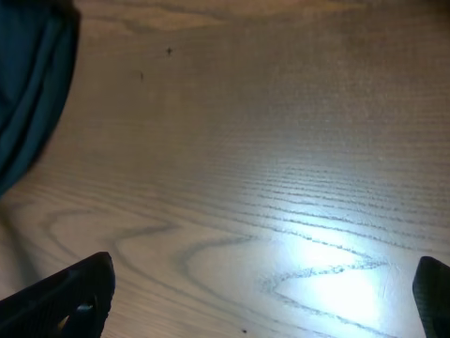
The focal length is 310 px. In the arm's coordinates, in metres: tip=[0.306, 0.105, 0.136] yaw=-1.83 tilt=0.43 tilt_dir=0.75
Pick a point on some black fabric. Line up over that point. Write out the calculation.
Black fabric: at (22, 32)
Where the gripper would land: (336, 177)
Error right in the image ≈ -0.318 m
Error up in the image ≈ 0.126 m
Image right, in the arm's axes = (cos(yaw), sin(yaw)) = (cos(-1.83), sin(-1.83)) = (-0.256, -0.967)
Image up, in the arm's axes = (-sin(yaw), cos(yaw)) = (0.967, -0.256)
Move = error right * image right + error up * image up = -0.318 * (-0.256, -0.967) + 0.126 * (0.967, -0.256) = (0.203, 0.275) m
Target = tip + move = (0.306, 0.105) + (0.203, 0.275) = (0.509, 0.380) m
Length of the move = sqrt(0.203^2 + 0.275^2) = 0.342 m
Lined up already (within 0.02 m)? 0.342 >= 0.02, so no
